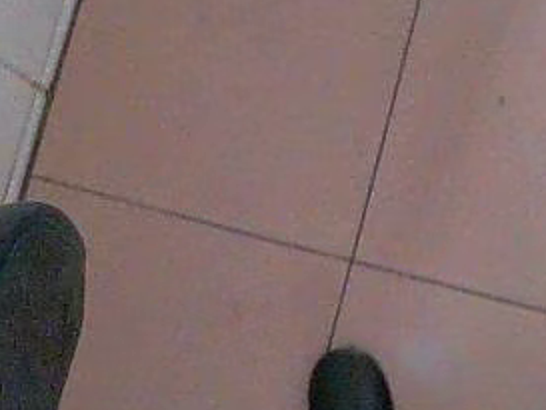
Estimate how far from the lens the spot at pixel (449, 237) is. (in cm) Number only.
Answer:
69.1
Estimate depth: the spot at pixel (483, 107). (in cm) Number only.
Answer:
70.0
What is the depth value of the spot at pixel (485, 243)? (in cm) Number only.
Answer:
68.9
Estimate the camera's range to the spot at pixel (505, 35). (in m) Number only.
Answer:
0.705
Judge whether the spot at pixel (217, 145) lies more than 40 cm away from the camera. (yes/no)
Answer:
Yes.
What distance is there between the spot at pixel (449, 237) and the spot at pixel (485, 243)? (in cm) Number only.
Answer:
3.1
